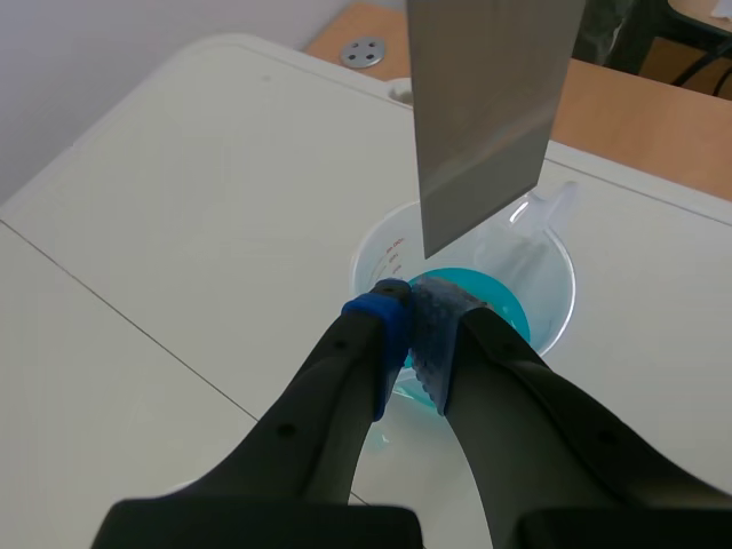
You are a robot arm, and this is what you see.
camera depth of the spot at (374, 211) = 32.7 centimeters
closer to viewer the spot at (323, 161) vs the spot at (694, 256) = The spot at (694, 256)
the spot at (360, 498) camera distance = 23.7 centimeters
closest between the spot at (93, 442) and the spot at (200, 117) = The spot at (93, 442)
